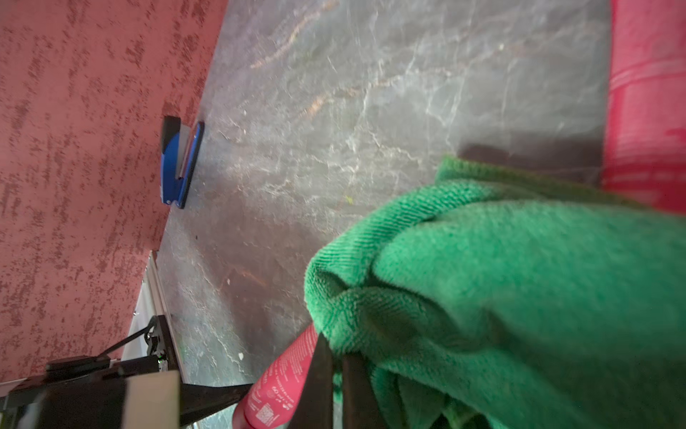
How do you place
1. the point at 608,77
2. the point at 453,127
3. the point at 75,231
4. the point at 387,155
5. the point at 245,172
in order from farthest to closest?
the point at 75,231 > the point at 245,172 > the point at 387,155 > the point at 453,127 > the point at 608,77

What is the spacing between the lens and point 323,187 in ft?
0.667

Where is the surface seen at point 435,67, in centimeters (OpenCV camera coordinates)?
(6.1, -8.3, 15.0)

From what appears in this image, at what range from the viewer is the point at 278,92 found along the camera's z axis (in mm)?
281

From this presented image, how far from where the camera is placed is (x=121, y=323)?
59.4 cm

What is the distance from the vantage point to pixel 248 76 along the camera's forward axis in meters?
0.346

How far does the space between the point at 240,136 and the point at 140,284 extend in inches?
20.19

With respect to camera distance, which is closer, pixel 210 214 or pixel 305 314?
pixel 305 314

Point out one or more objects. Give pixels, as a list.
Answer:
- bunched green cloth [520, 297]

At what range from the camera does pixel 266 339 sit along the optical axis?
22.4 centimetres

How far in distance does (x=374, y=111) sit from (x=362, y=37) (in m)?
0.069

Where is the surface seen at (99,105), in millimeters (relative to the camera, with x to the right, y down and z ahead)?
(-449, -182, 450)

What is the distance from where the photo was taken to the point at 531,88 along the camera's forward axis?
115 millimetres

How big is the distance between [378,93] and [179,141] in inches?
16.06

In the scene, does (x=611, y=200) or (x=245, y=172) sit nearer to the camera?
(x=611, y=200)

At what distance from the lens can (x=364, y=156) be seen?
0.178 m

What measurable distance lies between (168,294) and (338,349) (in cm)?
48.9

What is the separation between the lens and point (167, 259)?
47.6 centimetres
